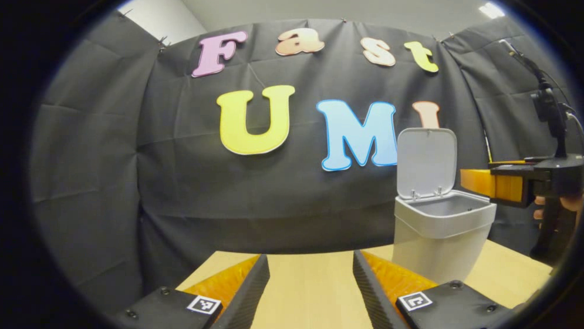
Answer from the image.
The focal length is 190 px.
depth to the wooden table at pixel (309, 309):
33.4 cm.
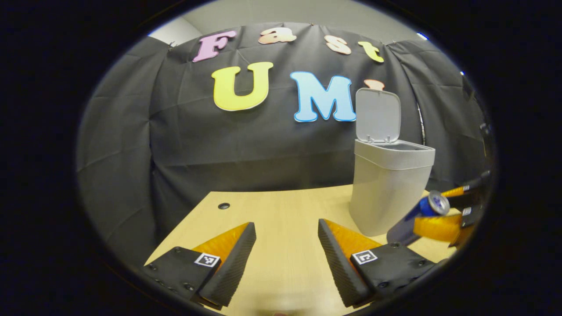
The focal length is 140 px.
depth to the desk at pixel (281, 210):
50.5 cm.
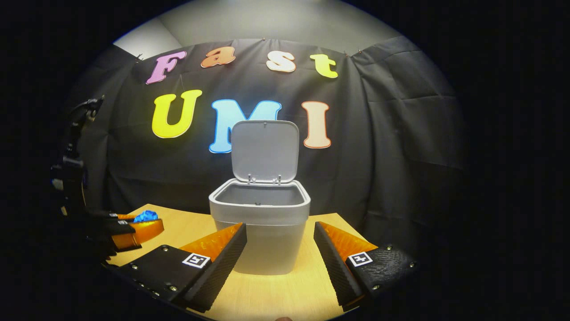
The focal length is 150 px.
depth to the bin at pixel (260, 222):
23.8 cm.
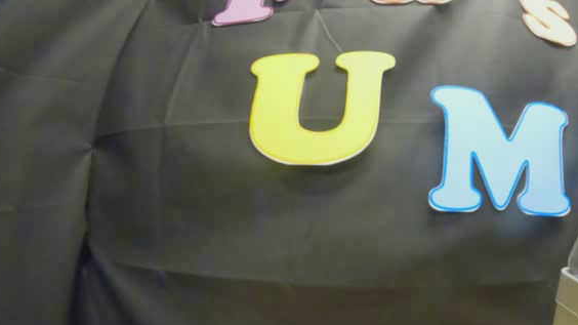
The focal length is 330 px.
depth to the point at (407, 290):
60.8 cm.
